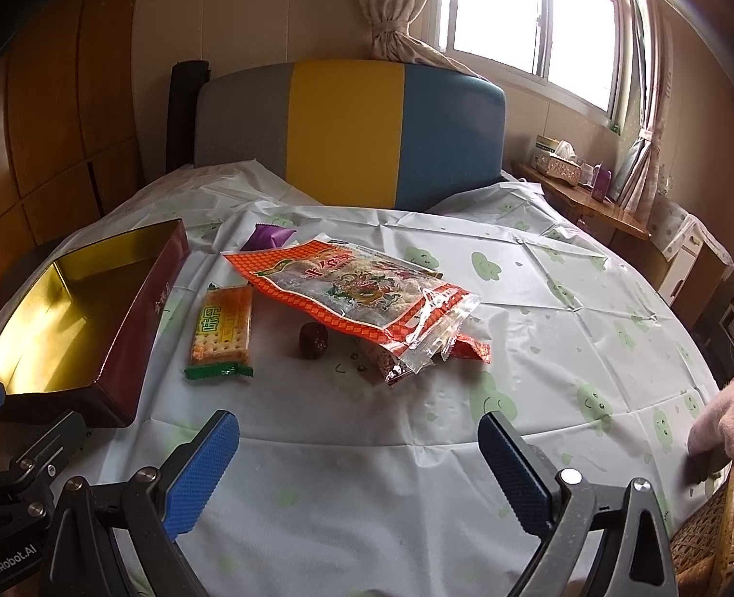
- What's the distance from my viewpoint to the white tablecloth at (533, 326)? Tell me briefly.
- Somewhere near 0.301 m.
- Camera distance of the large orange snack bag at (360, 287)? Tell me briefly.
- It's roughly 0.236 m from the lens.
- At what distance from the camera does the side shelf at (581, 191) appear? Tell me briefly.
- About 0.953 m.
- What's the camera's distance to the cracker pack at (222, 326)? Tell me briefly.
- It's about 0.227 m away.
